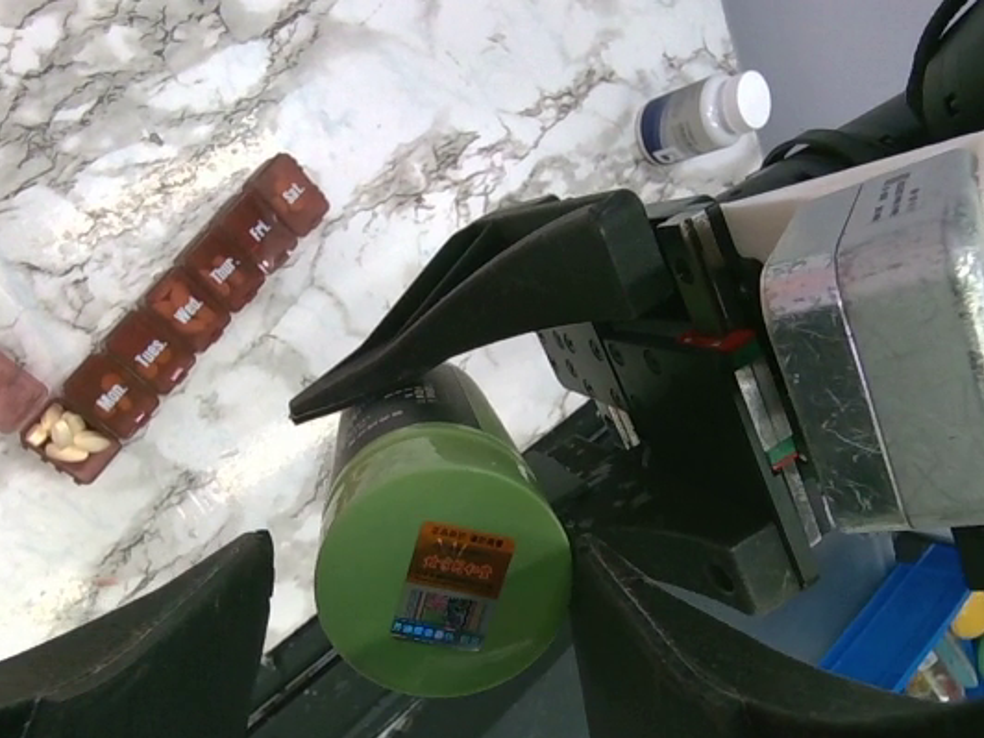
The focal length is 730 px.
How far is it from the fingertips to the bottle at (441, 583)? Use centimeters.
Measured at the fingertips, my distance to the bottle at (441, 583) is 1.5 cm.

